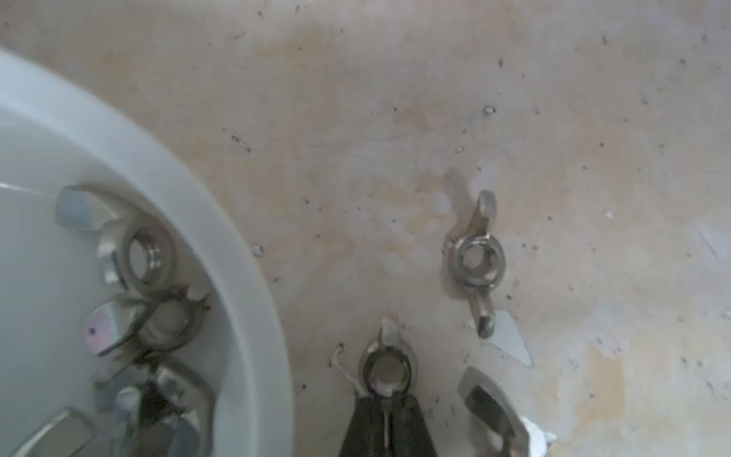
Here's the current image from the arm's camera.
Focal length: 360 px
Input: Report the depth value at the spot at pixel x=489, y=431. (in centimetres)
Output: Approximately 10.3 centimetres.
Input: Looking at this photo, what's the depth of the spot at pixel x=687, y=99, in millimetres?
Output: Approximately 101 millimetres.
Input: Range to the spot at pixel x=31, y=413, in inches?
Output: Approximately 4.5 inches.
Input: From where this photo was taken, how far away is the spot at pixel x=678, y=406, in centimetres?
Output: Approximately 9.9 centimetres.
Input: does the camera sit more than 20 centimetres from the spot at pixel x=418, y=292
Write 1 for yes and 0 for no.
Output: 0
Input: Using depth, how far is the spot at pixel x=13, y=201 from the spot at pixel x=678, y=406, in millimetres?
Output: Approximately 201 millimetres.
